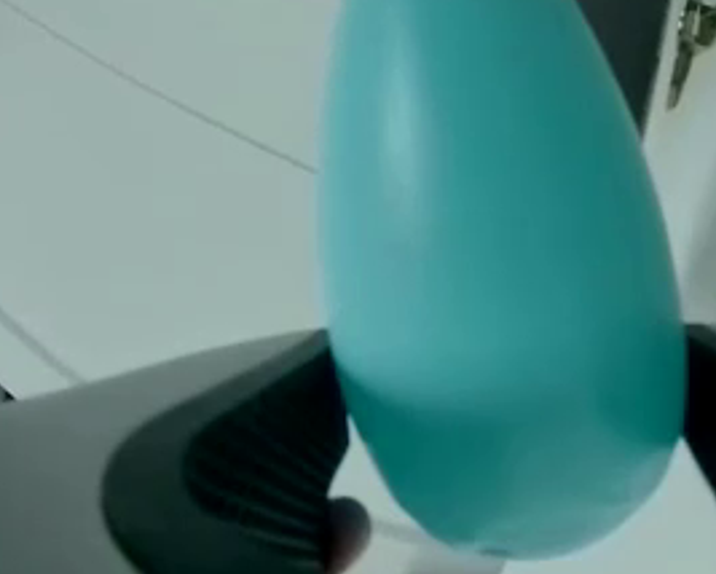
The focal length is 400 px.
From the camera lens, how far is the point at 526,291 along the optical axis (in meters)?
0.062

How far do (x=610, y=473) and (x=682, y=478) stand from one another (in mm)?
225

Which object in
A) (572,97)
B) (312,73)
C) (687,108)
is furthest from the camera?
(312,73)

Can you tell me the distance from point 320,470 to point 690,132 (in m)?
0.385

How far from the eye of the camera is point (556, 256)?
0.197 ft

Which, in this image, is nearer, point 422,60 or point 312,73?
point 422,60

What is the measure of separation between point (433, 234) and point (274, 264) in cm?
57.2

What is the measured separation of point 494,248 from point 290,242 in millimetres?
573

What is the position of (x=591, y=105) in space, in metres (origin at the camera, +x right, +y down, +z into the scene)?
(0.039, -0.029, 0.056)

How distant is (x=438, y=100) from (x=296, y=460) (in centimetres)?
7.7

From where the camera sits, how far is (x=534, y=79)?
54 mm

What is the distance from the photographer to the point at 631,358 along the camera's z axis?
6.5 cm

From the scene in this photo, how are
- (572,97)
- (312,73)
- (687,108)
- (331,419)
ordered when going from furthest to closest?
(312,73) → (687,108) → (331,419) → (572,97)

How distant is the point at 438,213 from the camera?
0.064 metres

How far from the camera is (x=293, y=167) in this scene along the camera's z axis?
2.029ft

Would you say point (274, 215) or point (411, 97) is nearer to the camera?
point (411, 97)

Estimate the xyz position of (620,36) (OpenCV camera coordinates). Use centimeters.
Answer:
(29.0, -27.3, 32.8)

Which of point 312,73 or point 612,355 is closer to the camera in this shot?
point 612,355

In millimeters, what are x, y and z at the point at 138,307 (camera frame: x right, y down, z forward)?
(-324, 44, 633)

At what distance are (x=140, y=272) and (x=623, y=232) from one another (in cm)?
68.1

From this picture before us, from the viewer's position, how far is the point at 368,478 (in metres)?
0.619

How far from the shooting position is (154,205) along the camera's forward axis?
0.630 metres

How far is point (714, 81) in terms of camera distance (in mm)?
234
